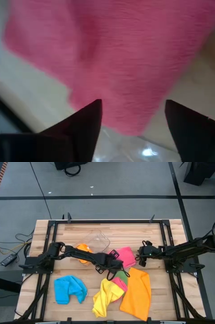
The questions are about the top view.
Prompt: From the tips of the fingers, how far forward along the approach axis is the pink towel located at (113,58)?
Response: 0.045m forward.

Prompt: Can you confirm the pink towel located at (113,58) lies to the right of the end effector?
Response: No.

